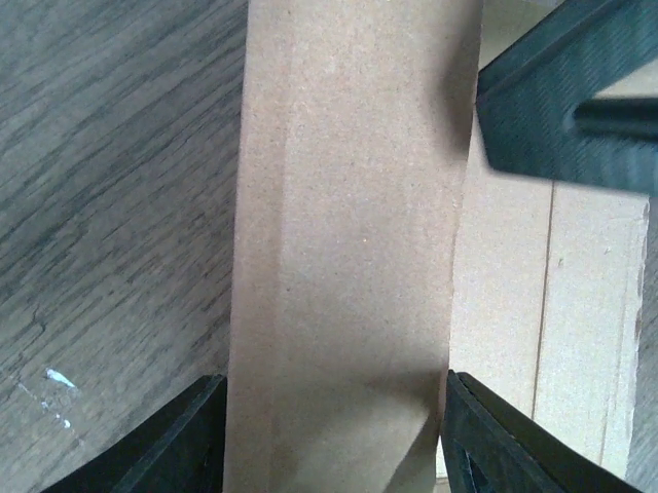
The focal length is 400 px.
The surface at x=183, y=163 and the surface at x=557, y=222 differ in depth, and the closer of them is the surface at x=183, y=163.
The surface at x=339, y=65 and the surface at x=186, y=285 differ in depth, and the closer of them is the surface at x=339, y=65.
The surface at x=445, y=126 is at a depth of 7.9 cm.
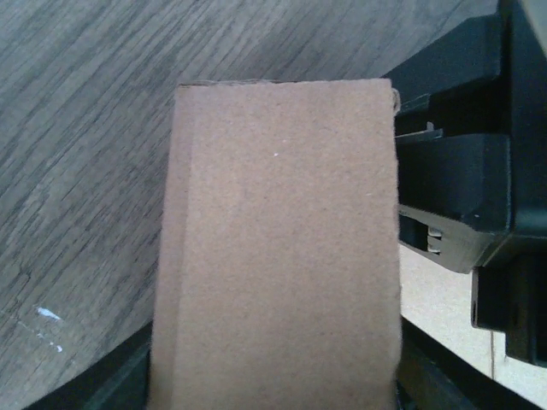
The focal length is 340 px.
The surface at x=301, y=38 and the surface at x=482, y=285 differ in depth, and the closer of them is the surface at x=482, y=285.
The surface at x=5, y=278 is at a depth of 15.6 cm.
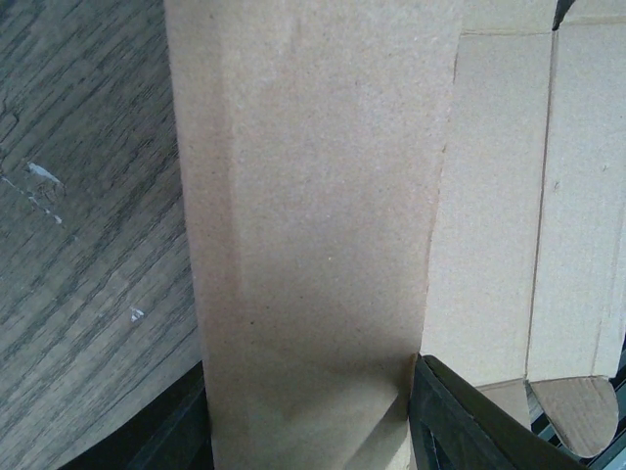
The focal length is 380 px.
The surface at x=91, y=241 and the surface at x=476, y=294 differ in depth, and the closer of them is the surface at x=91, y=241.
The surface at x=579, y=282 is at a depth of 19.4 cm.
